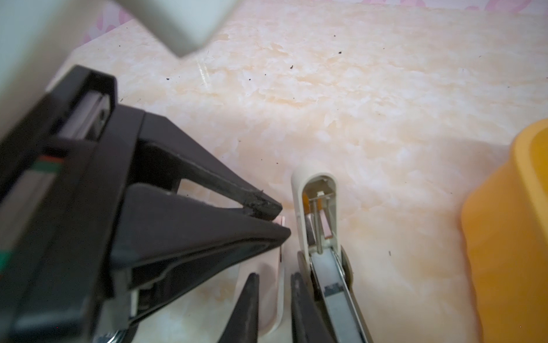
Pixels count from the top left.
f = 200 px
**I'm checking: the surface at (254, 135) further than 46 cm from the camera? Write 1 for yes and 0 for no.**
0

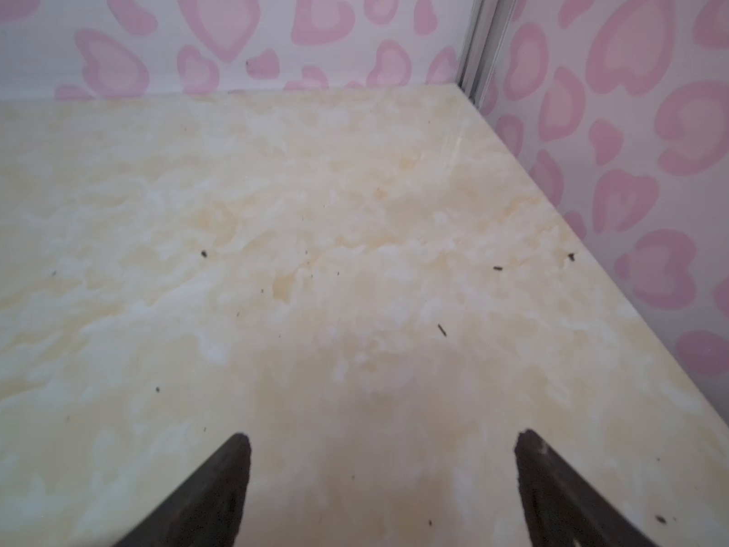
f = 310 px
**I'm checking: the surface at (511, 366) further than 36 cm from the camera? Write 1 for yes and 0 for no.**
0

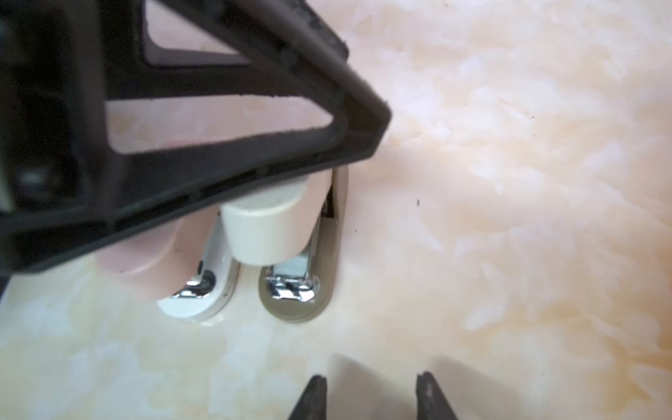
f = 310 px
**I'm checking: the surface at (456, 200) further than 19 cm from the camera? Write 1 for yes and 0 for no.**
0

